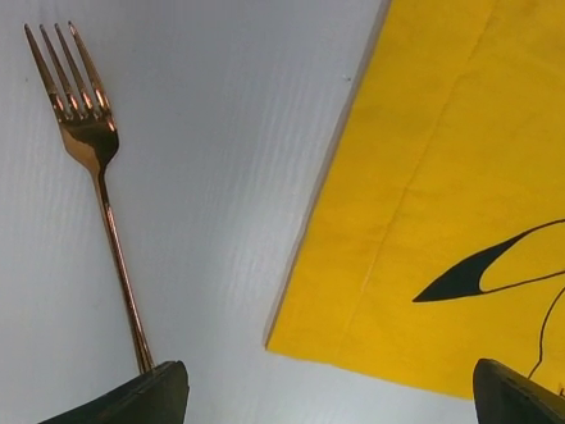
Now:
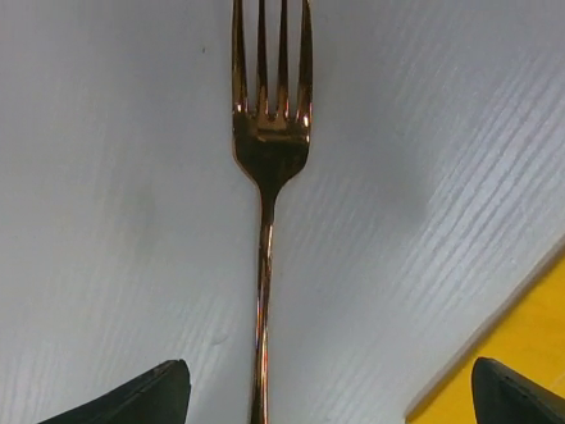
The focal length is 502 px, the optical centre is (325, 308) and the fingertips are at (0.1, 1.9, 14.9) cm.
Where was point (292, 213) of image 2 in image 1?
[121, 186]
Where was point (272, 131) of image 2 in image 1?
[85, 125]
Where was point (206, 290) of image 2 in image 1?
[76, 264]
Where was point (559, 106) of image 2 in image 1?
[279, 79]
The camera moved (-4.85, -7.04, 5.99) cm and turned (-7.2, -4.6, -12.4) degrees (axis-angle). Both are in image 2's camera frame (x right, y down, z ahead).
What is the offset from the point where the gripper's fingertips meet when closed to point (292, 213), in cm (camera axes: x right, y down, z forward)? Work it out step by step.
In image 1: (121, 186)
Lens distortion: small
With the camera's turn undone = (121, 186) rotated by (7.2, 4.6, 12.4) degrees = (196, 83)
Parallax in y = 83 - 213 = -130 px
Pixels from centre = 83 - 308 = -225 px
Depth = (focal length * move down - pixels from centre * move ahead) / parallax = (502 * (-7.04) - (-225) * 5.99) / (-130) = (-3534.08 - (-1347.75)) / (-130) = -2186.33 / (-130) = 16.8 cm
Right of the camera = (x - centre x) * depth / focal length = (292 - 325) * 16.8 / 502 = -1.1 cm
Down from the camera = (y - centre y) * depth / focal length = (213 - 308) * 16.8 / 502 = -3.2 cm
From the fingertips = (right, down, depth) - fingertips = (-1.1, -3.2, 16.8) - (0.1, 1.9, 14.9) = (-1.2, -5.1, 1.9) cm
Would the fingertips close on that exact spot? no
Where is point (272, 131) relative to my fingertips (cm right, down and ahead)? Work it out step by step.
In image 1: (85, 125)
Lens distortion: small
With the camera's turn undone = (85, 125) rotated by (7.2, 4.6, 12.4) degrees = (172, 12)
Parallax in y = 12 - 131 = -119 px
Pixels from centre = 12 - 308 = -296 px
Depth = (focal length * move down - pixels from centre * move ahead) / parallax = (502 * (-7.04) - (-296) * 5.99) / (-119) = (-3534.08 - (-1773.04)) / (-119) = -1761.04 / (-119) = 14.8 cm
Right of the camera = (x - centre x) * depth / focal length = (272 - 325) * 14.8 / 502 = -1.6 cm
Down from the camera = (y - centre y) * depth / focal length = (131 - 308) * 14.8 / 502 = -5.2 cm
From the fingertips = (right, down, depth) - fingertips = (-1.6, -5.2, 14.8) - (0.1, 1.9, 14.9) = (-1.7, -7.1, -0.1) cm
Would the fingertips close on that exact spot? no
